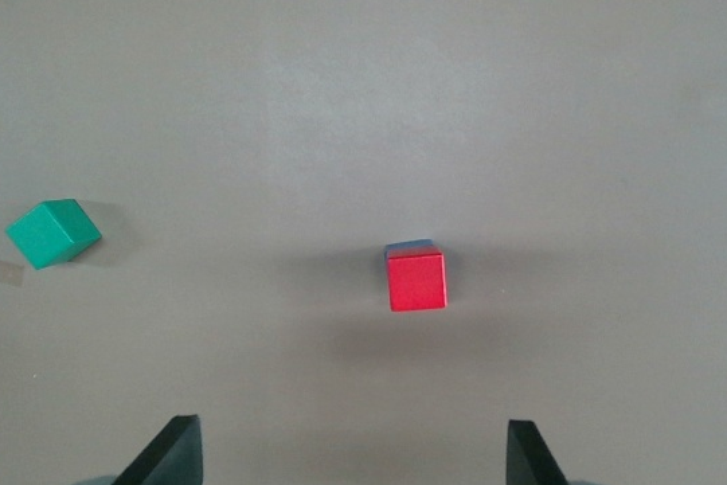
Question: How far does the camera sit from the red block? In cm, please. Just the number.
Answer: 45.4

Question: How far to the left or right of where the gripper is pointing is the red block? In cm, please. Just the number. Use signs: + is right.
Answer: +3.2

